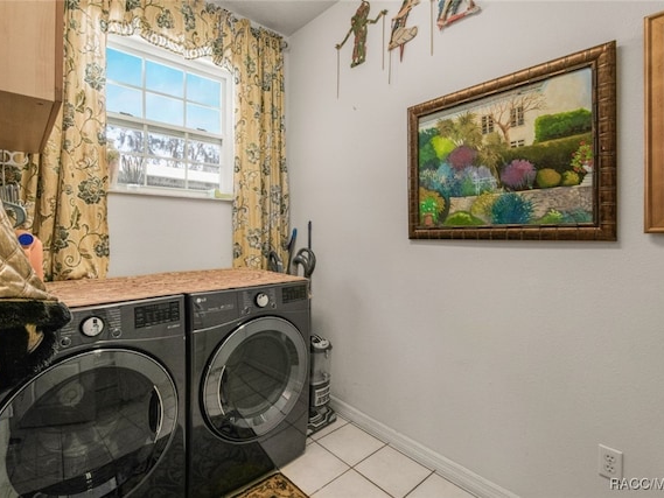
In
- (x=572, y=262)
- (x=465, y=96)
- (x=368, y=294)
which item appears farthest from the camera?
(x=368, y=294)

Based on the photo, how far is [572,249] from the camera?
1.35 metres

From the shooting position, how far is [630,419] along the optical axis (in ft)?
4.07

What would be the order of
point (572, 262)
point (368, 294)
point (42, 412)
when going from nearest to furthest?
1. point (42, 412)
2. point (572, 262)
3. point (368, 294)

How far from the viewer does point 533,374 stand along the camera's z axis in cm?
147

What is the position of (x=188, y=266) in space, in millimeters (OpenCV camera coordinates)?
(-972, 118, 2250)

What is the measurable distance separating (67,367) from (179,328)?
386mm

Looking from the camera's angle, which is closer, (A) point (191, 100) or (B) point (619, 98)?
(B) point (619, 98)

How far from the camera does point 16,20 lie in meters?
0.93

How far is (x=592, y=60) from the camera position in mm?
1268

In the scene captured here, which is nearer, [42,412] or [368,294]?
[42,412]

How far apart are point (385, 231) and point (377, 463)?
1.29 metres

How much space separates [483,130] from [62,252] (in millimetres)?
2191

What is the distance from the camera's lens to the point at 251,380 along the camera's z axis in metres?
1.70

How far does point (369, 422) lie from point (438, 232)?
1.28m

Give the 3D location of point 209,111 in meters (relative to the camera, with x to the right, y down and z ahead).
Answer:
(-0.90, -1.01, 2.45)

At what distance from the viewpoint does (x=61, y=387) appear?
114cm

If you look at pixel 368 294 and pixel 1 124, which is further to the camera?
pixel 368 294

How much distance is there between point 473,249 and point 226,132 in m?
1.91

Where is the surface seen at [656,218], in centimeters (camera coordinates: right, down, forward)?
(109, -10, 116)

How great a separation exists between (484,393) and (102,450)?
1.65 metres

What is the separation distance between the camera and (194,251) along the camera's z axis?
7.48 ft

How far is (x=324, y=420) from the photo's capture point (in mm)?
2177
